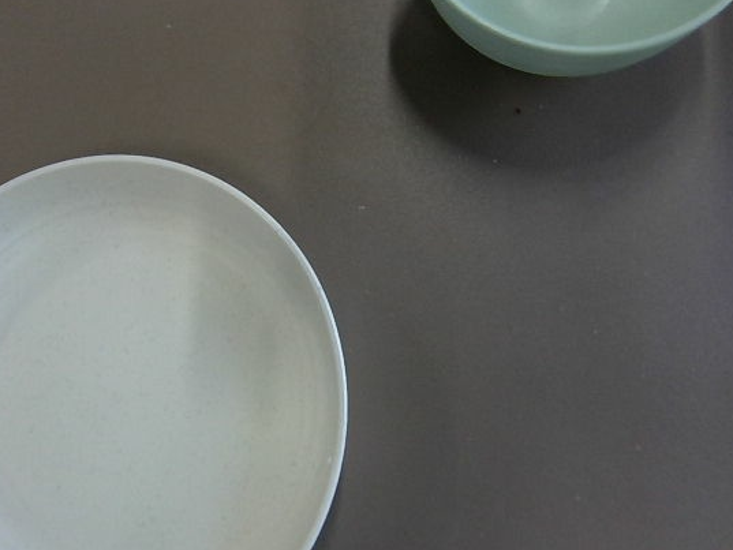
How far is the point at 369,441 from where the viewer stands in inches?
10.21

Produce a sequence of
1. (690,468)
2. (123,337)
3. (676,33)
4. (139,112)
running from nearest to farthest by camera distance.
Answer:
(676,33) < (690,468) < (123,337) < (139,112)

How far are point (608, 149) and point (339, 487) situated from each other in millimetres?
182

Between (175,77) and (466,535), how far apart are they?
0.783 ft

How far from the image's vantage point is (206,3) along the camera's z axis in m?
0.300

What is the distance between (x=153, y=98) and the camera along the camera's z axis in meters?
0.293

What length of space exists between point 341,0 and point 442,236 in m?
0.123

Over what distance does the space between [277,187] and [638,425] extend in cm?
17.9

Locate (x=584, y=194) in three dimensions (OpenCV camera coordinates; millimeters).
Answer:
(92, -34, 271)

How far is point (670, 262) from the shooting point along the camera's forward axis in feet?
0.867

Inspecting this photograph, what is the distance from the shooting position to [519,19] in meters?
0.276

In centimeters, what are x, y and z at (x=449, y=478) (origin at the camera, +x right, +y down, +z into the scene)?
(3.3, 8.1, 25.4)

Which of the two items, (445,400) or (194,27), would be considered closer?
(445,400)

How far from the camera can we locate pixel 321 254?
0.902 ft

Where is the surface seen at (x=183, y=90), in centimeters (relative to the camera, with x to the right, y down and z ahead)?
(-8.6, -8.7, 29.3)

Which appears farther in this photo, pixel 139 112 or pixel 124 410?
pixel 139 112

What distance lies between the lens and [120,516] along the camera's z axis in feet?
0.842

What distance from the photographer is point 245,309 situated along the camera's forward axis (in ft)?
0.882

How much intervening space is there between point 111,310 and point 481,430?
166 millimetres

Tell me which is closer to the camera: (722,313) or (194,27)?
(722,313)

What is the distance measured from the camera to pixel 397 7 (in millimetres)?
293

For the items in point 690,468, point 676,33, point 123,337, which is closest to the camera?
point 676,33

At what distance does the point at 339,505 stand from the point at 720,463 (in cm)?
14.9
